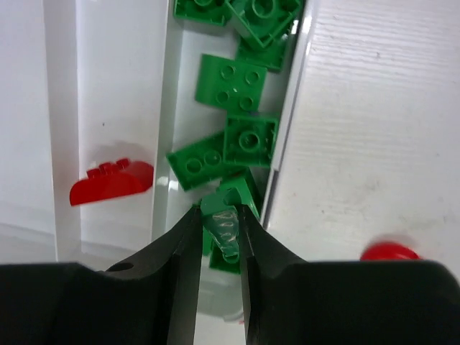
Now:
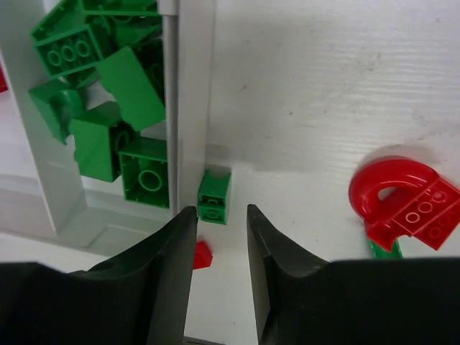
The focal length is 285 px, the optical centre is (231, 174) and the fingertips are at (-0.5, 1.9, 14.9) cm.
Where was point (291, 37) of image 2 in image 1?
[326, 169]
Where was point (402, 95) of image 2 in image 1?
[392, 204]
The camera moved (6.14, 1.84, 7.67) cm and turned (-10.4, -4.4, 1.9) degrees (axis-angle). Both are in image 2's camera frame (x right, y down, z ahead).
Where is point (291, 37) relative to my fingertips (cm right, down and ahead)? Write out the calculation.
In image 1: (326, 169)
Lens distortion: small
With the camera's turn undone = (326, 169) rotated by (10.4, 4.4, -1.9) degrees = (352, 112)
Shift in y = 112 - 37 = 75 px
Pixels from centre = 112 - 174 = -62 px
Depth = (focal length * move down - pixels from centre * move ahead) / shift = (285 * 1.84 - (-62) * 7.67) / 75 = (524.4 - (-475.54)) / 75 = 999.94 / 75 = 13.3 cm
Right of the camera = (x - centre x) * depth / focal length = (291 - 231) * 13.3 / 285 = 2.8 cm
Down from the camera = (y - centre y) * depth / focal length = (37 - 174) * 13.3 / 285 = -6.4 cm
From the fingertips = (right, down, depth) - fingertips = (2.8, -6.4, 13.3) - (-0.5, 1.9, 14.9) = (3.3, -8.3, -1.6) cm
Between the fingers? no
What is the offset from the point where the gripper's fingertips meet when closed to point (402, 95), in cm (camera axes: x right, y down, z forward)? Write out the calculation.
In image 1: (392, 204)
Lens distortion: small
With the camera's turn undone = (392, 204) rotated by (10.4, 4.4, -1.9) degrees = (422, 146)
Shift in y = 146 - 95 = 51 px
Pixels from centre = 146 - 174 = -28 px
Depth = (focal length * move down - pixels from centre * move ahead) / shift = (285 * 1.84 - (-28) * 7.67) / 51 = (524.4 - (-214.76)) / 51 = 739.16 / 51 = 14.5 cm
Right of the camera = (x - centre x) * depth / focal length = (402 - 231) * 14.5 / 285 = 8.7 cm
Down from the camera = (y - centre y) * depth / focal length = (95 - 174) * 14.5 / 285 = -4.0 cm
From the fingertips = (right, down, depth) - fingertips = (8.7, -4.0, 14.5) - (-0.5, 1.9, 14.9) = (9.2, -5.9, -0.4) cm
Between the fingers? no
